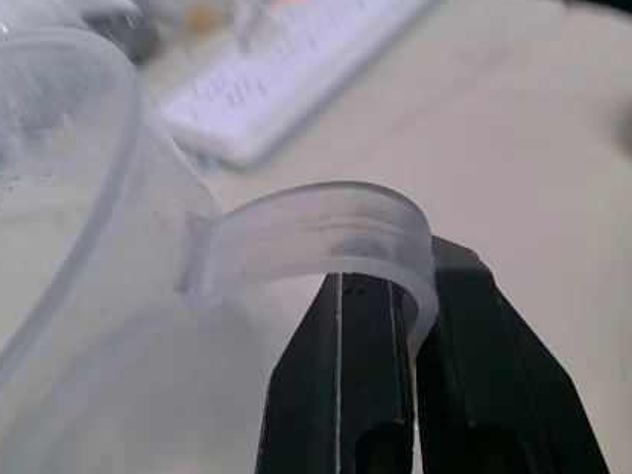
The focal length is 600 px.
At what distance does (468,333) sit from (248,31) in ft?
1.26

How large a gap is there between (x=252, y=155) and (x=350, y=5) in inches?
5.09

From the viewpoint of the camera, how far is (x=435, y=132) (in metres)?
0.27

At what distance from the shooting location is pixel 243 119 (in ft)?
1.05

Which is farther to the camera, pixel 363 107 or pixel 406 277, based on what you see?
pixel 363 107

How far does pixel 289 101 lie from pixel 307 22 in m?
0.09

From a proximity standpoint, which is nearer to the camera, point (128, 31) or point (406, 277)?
point (406, 277)

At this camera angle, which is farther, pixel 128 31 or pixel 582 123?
pixel 128 31

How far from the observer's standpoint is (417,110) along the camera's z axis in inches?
11.47

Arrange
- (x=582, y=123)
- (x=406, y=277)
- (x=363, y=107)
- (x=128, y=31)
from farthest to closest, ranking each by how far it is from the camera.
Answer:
(x=128, y=31) > (x=363, y=107) > (x=582, y=123) > (x=406, y=277)

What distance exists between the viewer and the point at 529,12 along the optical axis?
12.15 inches

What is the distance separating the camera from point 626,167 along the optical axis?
202mm

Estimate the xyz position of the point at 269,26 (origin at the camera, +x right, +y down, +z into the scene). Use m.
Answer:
(-0.031, -0.141, 0.401)

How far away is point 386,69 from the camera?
332 mm

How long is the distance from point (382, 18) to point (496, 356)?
1.034 feet

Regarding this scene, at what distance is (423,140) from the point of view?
272 mm

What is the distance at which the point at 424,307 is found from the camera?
73 millimetres

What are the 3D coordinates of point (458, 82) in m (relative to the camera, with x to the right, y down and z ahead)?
(0.070, -0.076, 0.293)

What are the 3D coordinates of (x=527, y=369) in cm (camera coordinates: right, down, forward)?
(2.3, 1.5, 6.5)

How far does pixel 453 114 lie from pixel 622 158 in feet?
0.29

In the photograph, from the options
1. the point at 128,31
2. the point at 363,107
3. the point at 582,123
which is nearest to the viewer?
the point at 582,123

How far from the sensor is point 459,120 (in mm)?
270

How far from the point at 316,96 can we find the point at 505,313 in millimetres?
269
